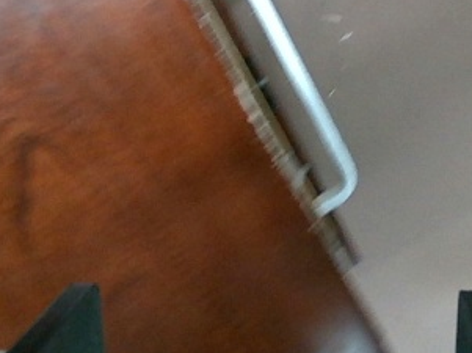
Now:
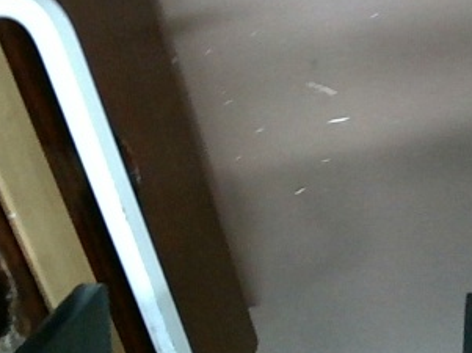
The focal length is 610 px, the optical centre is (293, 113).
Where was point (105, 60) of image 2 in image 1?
[227, 16]
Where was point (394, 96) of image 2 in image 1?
[377, 10]
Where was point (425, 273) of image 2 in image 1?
[423, 125]
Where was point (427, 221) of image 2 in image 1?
[416, 89]
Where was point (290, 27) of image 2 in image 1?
out of view
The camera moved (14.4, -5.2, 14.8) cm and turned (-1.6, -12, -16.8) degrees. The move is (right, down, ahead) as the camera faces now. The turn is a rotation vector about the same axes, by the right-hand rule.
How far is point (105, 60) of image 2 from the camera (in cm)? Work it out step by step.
Match in image 1: (227, 16)
Lens distortion: small
Corrected for the turn = (227, 16) rotated by (1.6, 12, 16.8) degrees = (387, 2)
Parallax in x = 387 - 105 = 282 px
Pixels from centre = 387 - 293 = 94 px
Depth = (focal length * move right - pixels from centre * move ahead) / parallax = (610 * 14.4 - 94 * 14.8) / 282 = (8784 - 1391.2) / 282 = 7392.8 / 282 = 26.2 cm
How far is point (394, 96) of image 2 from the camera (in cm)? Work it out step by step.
Match in image 1: (377, 10)
Lens distortion: small
Corrected for the turn = (377, 10) rotated by (1.6, 12, 16.8) degrees = (543, 36)
Parallax in x = 543 - 394 = 149 px
Pixels from centre = 543 - 293 = 250 px
Depth = (focal length * move right - pixels from centre * move ahead) / parallax = (610 * 14.4 - 250 * 14.8) / 149 = (8784 - 3700) / 149 = 5084 / 149 = 34.1 cm
